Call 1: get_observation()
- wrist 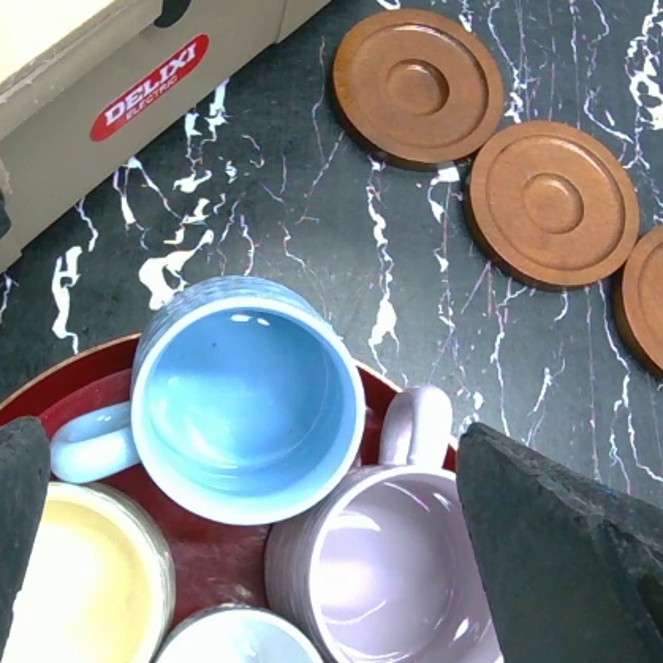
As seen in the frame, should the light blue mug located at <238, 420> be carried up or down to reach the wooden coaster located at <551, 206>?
up
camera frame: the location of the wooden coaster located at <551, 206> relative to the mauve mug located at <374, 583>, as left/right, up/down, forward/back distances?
right 12.2 centimetres; up 20.1 centimetres; forward 8.2 centimetres
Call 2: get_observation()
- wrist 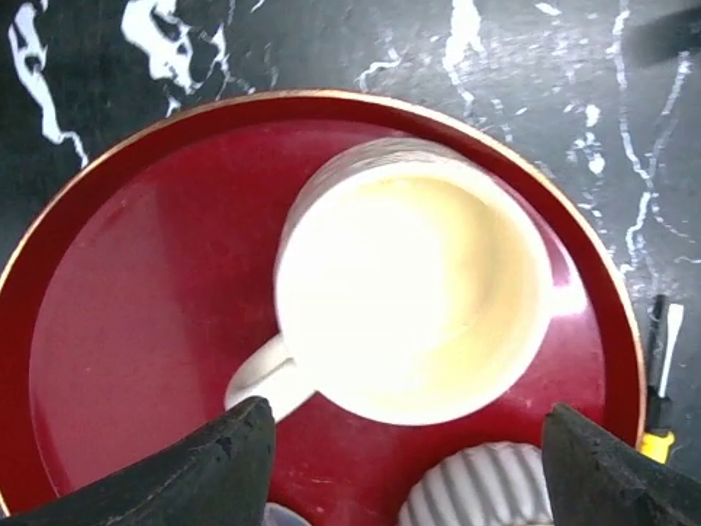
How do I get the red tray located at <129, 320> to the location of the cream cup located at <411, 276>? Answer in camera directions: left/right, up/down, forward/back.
right 13.0 centimetres; up 1.4 centimetres; back 6.5 centimetres
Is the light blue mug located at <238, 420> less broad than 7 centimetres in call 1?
no
